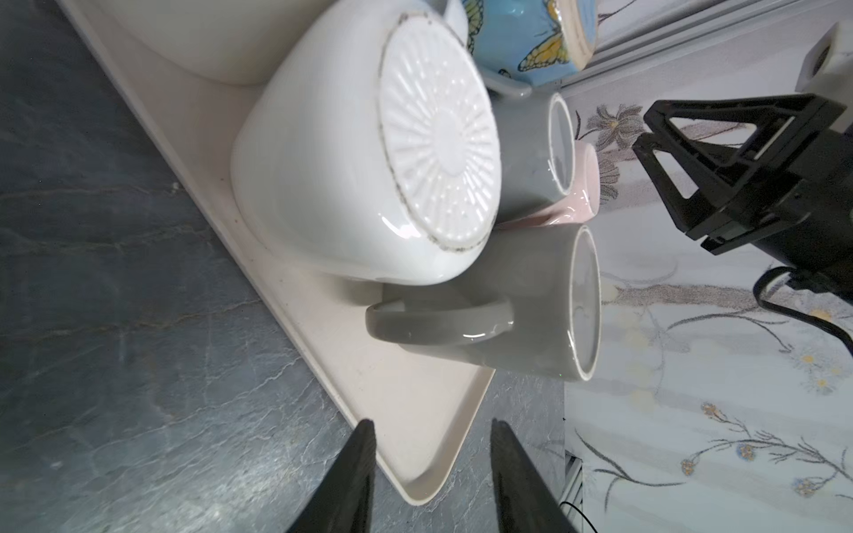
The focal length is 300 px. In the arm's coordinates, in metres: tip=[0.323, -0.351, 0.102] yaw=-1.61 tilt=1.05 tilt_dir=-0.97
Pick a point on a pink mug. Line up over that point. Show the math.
Pink mug: at (573, 209)
Spot straight below the gripper: (290, 382)
Gap right in the image ≈ 0.142 m
Gap up in the image ≈ 0.093 m
Image right, in the arm's axes = (cos(yaw), sin(yaw)) = (cos(-1.61), sin(-1.61)) = (-0.039, -0.999)
Image up, in the arm's axes = (-sin(yaw), cos(yaw)) = (0.999, -0.039)
Move = gap right · image right + gap up · image up = 0.142 · (-0.039, -0.999) + 0.093 · (0.999, -0.039) = (0.087, -0.145) m
New position = tip + move = (0.323, -0.351) + (0.087, -0.145) = (0.410, -0.496) m
Length of the move = √(0.087² + (-0.145)²) = 0.169 m
Lined up already (within 0.02 m)? 0.169 ≥ 0.02, so no
